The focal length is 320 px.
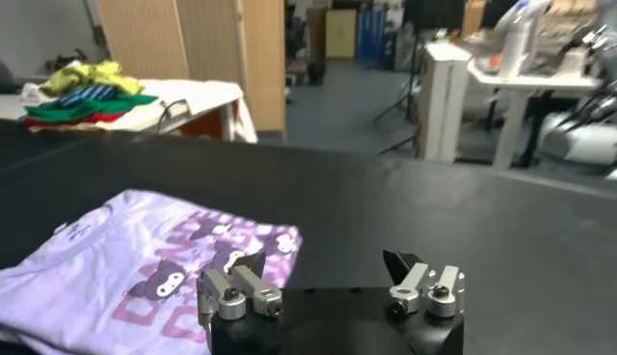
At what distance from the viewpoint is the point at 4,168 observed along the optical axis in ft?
2.001

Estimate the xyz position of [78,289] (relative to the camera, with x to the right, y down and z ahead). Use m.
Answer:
(-0.214, 0.098, 0.289)

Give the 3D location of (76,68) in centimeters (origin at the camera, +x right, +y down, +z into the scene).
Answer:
(-62.5, -30.7, 83.8)

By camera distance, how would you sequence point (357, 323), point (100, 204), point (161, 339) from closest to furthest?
1. point (357, 323)
2. point (161, 339)
3. point (100, 204)

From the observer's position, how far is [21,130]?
0.816m

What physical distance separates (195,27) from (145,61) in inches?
17.31

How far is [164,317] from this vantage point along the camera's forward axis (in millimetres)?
263

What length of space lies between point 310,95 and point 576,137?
3049mm

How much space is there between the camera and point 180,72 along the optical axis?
7.762 feet

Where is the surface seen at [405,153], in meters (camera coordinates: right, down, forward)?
(0.772, -0.238, 2.591)

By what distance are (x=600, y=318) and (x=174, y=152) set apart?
67.0 cm

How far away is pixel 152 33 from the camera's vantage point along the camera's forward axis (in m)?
2.195

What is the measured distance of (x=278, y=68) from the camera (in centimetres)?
257.9

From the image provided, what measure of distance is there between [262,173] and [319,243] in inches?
8.24

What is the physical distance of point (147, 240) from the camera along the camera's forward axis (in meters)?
0.342

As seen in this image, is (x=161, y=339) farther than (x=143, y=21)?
No

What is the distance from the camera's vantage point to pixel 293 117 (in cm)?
362.6

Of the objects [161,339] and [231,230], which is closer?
[161,339]

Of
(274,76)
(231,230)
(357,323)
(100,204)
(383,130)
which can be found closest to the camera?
(357,323)

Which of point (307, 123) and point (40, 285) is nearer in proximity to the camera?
point (40, 285)

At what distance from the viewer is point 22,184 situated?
546mm

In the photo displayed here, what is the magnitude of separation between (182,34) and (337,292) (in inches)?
100.95

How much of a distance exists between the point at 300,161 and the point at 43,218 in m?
0.398
